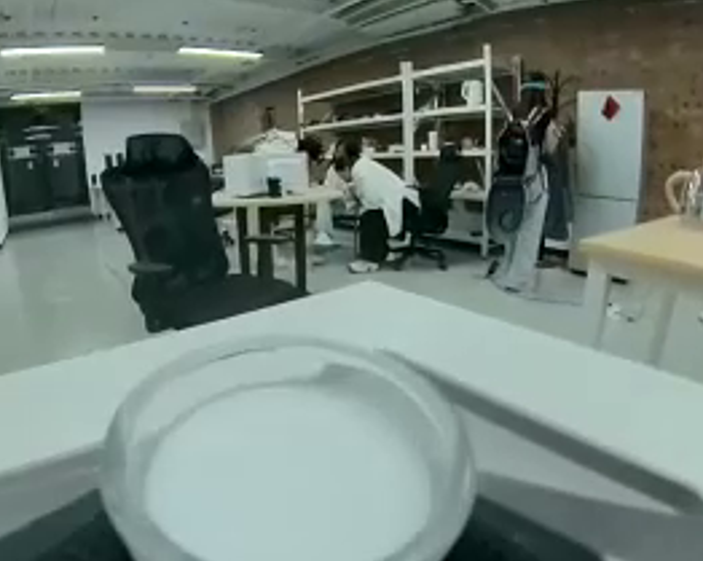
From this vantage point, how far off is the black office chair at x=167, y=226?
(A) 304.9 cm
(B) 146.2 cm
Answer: B
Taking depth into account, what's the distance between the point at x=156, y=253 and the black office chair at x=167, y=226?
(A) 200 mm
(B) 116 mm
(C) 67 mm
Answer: B
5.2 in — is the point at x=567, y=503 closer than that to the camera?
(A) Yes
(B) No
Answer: B
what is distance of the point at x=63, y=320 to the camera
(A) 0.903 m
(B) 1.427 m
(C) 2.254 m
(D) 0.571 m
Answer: C
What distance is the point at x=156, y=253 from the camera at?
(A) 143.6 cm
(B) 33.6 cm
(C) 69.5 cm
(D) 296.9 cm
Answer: A
